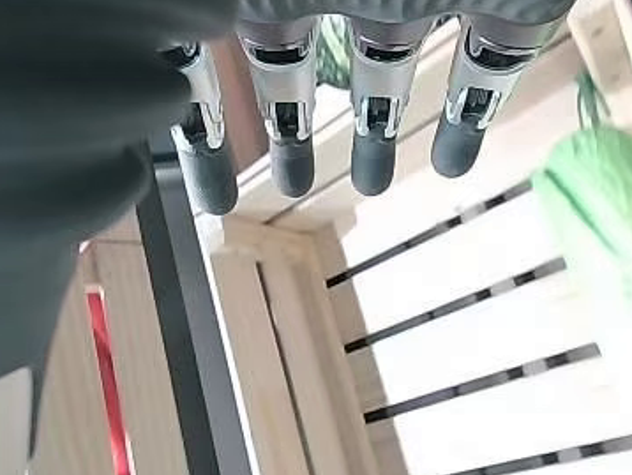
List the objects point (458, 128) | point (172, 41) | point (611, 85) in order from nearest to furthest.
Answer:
1. point (172, 41)
2. point (458, 128)
3. point (611, 85)

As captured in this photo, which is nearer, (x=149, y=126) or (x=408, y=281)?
(x=149, y=126)

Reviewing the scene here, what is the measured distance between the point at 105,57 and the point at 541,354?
49.3 cm

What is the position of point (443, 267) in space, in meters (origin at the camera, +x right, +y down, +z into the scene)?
(0.128, 0.030, 0.554)

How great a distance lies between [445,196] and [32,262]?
1.723ft

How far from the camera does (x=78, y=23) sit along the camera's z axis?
0.169 feet

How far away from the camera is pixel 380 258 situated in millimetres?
598

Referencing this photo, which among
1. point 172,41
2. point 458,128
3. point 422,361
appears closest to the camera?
point 172,41

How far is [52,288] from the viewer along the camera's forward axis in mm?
62

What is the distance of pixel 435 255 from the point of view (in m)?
0.56

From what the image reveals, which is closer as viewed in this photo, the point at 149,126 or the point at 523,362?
the point at 149,126

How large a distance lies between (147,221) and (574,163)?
0.38 meters

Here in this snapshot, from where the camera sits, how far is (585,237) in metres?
0.43

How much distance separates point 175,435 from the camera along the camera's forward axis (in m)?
0.47

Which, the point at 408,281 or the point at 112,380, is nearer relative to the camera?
the point at 112,380

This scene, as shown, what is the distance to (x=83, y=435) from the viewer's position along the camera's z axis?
430 millimetres

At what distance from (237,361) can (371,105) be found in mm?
369

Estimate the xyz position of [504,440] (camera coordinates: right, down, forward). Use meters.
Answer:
(0.174, 0.186, 0.491)

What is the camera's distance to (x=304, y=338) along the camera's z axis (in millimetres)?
557

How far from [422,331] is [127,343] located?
11.07 inches

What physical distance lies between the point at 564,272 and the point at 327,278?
0.24m

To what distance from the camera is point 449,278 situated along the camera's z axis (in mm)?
550

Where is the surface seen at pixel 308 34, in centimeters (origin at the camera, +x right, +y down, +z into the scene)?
(-0.1, -4.3, 13.1)
